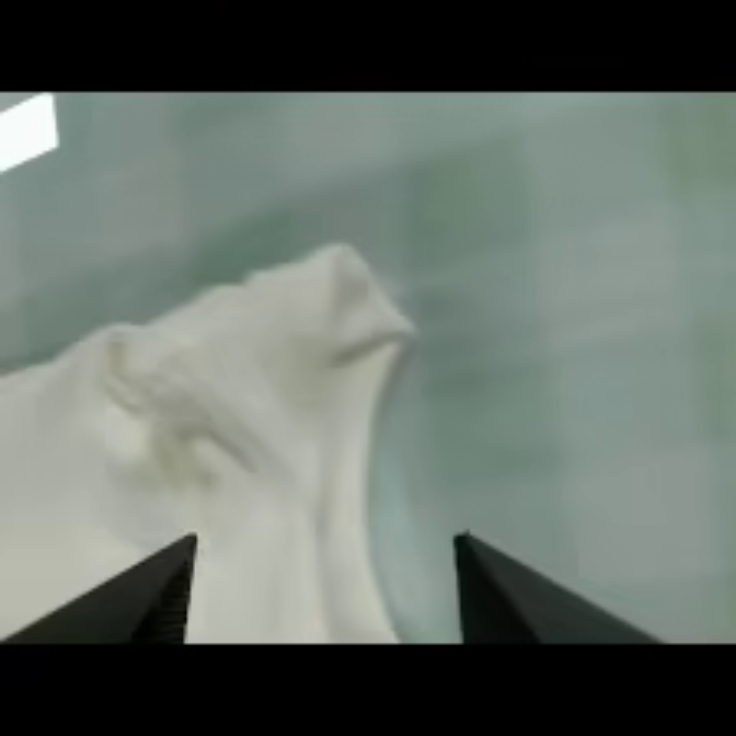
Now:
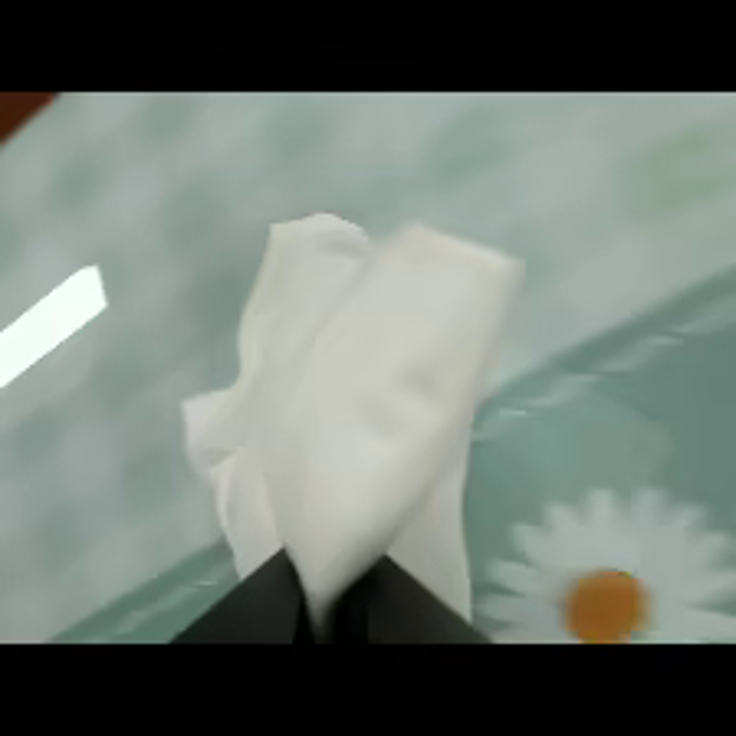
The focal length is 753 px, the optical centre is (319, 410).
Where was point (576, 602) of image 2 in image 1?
out of view
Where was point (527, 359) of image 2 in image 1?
out of view
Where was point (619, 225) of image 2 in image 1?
out of view
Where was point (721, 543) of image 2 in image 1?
out of view
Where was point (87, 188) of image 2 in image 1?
out of view
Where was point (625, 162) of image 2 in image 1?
out of view
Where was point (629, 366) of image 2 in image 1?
out of view
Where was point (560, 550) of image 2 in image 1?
out of view
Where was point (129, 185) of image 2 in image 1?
out of view
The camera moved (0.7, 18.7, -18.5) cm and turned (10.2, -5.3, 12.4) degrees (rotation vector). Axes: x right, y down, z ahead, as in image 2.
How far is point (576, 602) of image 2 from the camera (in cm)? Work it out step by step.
In image 1: out of view, so can't triangulate
Estimated depth ~ 36.9 cm
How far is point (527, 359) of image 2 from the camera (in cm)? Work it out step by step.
In image 1: out of view, so can't triangulate
Estimated depth ~ 39.3 cm
